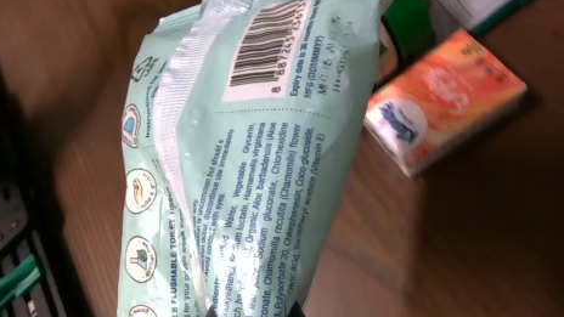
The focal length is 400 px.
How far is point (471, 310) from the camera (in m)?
0.210
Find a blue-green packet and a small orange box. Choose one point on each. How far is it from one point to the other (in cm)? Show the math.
Blue-green packet: pixel (251, 84), depth ≈ 9.8 cm
Small orange box: pixel (456, 90), depth ≈ 21.8 cm
Offset across the image ≈ 11.9 cm
Depth offset = 21.8 - 9.8 = 12.0 cm
Straight-line distance = √(offset across the image² + depth offset²) = √(11.9² + 12.0²) = 16.9 cm
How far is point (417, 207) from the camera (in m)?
0.237
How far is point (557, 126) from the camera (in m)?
0.219
